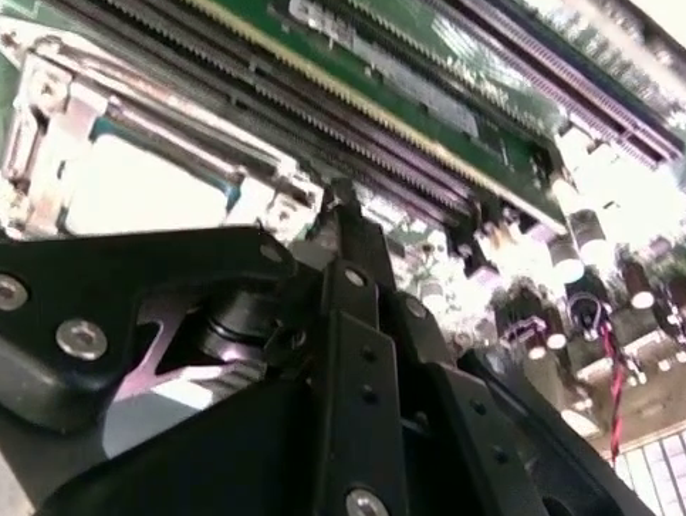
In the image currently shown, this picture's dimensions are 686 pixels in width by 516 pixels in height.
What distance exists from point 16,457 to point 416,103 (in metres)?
0.095

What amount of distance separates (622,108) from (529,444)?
0.077 m

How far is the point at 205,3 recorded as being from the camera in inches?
3.71

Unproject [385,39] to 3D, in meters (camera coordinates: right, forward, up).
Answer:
(0.009, 0.125, 0.048)

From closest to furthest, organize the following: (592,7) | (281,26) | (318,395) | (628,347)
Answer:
1. (592,7)
2. (318,395)
3. (281,26)
4. (628,347)

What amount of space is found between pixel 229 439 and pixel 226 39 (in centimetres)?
9.4

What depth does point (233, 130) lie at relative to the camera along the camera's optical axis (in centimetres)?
14.8

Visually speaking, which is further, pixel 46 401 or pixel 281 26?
pixel 281 26

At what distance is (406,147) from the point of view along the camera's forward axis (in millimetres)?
148

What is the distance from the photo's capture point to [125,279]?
0.087m

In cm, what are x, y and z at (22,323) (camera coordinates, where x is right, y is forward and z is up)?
(-4.2, 7.0, -0.8)

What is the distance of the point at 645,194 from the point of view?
159 mm

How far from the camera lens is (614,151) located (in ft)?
0.489

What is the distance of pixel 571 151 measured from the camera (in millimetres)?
150

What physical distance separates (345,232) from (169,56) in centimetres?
6.0

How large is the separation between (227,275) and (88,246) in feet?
0.082

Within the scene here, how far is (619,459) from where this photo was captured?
0.610 feet

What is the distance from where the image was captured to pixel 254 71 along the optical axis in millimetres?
135

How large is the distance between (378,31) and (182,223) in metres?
0.078

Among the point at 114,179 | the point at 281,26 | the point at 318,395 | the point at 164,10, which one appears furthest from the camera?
the point at 114,179

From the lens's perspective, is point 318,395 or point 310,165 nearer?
point 318,395

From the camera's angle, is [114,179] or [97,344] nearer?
[97,344]

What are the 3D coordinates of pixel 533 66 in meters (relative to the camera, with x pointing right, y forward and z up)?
(0.041, 0.125, 0.041)
